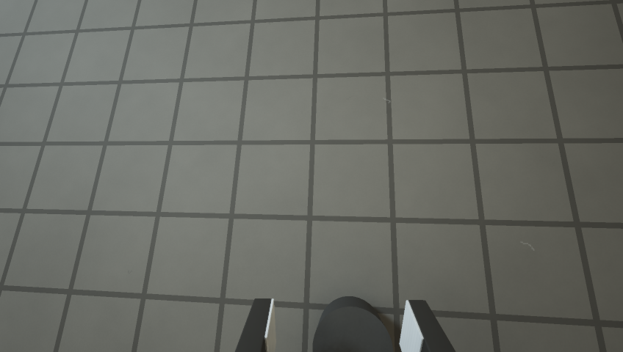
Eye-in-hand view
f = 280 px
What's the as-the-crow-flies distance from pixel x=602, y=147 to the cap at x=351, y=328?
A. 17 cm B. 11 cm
A
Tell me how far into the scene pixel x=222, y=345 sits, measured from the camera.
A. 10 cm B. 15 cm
B
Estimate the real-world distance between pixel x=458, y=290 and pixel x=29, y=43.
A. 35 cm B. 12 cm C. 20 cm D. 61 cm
A
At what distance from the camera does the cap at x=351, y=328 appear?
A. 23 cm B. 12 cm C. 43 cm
B
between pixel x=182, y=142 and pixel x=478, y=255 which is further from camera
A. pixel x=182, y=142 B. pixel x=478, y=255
A
